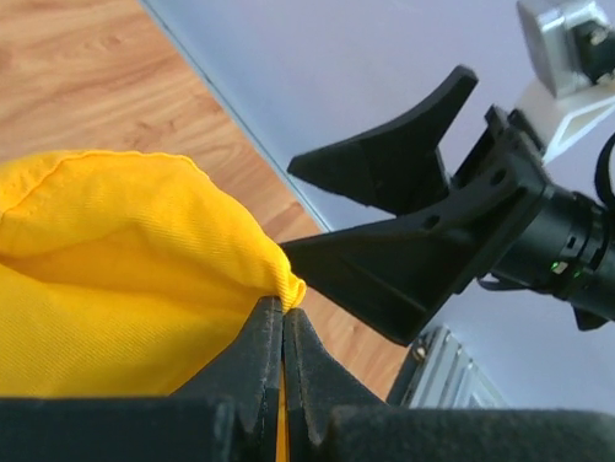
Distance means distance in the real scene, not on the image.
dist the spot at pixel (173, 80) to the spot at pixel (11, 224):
57.3 cm
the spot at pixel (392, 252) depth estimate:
24.2 cm
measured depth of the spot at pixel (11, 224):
14.5 cm
